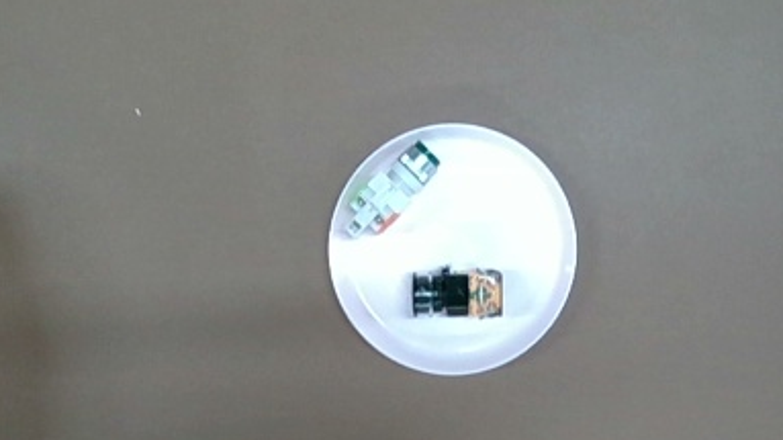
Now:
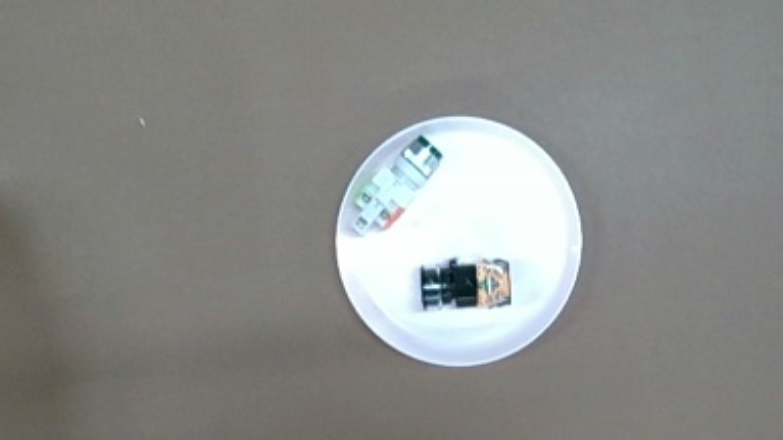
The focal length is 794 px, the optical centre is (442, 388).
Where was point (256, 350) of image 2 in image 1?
[244, 348]
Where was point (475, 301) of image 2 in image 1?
[466, 311]
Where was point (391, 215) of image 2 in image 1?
[385, 220]
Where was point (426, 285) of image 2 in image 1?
[417, 292]
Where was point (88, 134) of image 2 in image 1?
[83, 121]
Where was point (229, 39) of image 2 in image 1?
[230, 33]
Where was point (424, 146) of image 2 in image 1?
[421, 152]
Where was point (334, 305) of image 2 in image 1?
[324, 308]
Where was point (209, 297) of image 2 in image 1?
[199, 292]
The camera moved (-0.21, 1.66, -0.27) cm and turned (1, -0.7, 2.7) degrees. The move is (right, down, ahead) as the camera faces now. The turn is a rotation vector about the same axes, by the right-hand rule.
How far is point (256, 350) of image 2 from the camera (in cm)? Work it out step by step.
Match in image 1: (244, 348)
Lens distortion: small
Without the rotation = (244, 348) rotated by (-1, 0.7, -2.7) degrees = (253, 371)
Shift in y = 371 - 350 = 21 px
Pixels from centre = 371 - 388 = -17 px
Depth = (focal length × move down - pixels from centre × move ahead) / shift = (794 × 1.66 - (-17) × (-0.27)) / 21 = (1318.04 - 4.59) / 21 = 1313.45 / 21 = 62.5 cm
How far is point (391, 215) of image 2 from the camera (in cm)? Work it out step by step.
Match in image 1: (385, 220)
Lens distortion: small
Without the rotation = (385, 220) rotated by (-1, 0.7, -2.7) degrees = (387, 237)
Shift in y = 237 - 215 = 22 px
Pixels from centre = 237 - 388 = -151 px
Depth = (focal length × move down - pixels from centre × move ahead) / shift = (794 × 1.66 - (-151) × (-0.27)) / 22 = (1318.04 - 40.77) / 22 = 1277.27 / 22 = 58.1 cm
